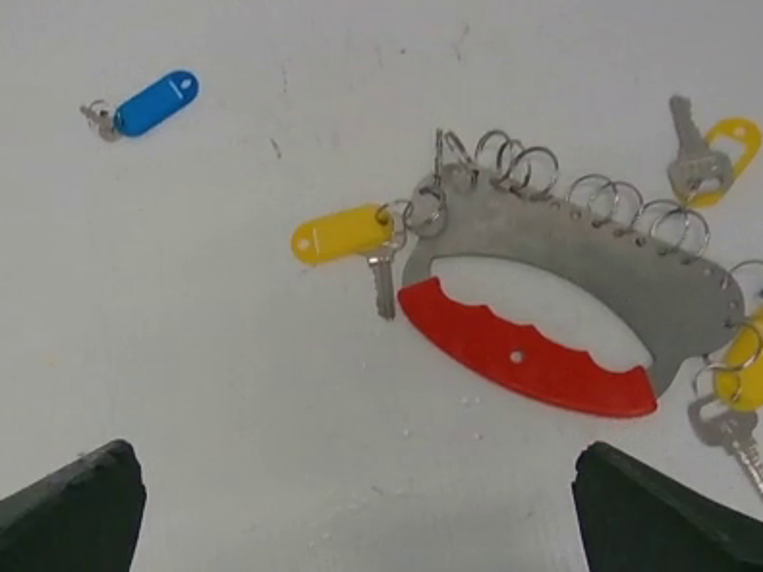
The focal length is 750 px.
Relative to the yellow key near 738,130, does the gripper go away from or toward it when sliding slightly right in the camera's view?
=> toward
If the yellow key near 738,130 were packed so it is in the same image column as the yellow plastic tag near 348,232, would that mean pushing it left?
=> yes
